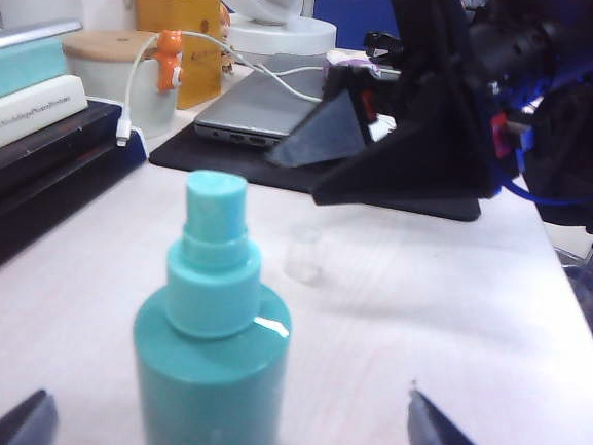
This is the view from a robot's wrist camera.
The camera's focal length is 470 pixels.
In which lateral direction, left or right, does the lid sit relative to the gripper?
Right.
What distance separates the lid from the camera in metres?
Approximately 0.285 m.
my fingertips and the sprayer: how far apart in metres?
Approximately 0.033 m.
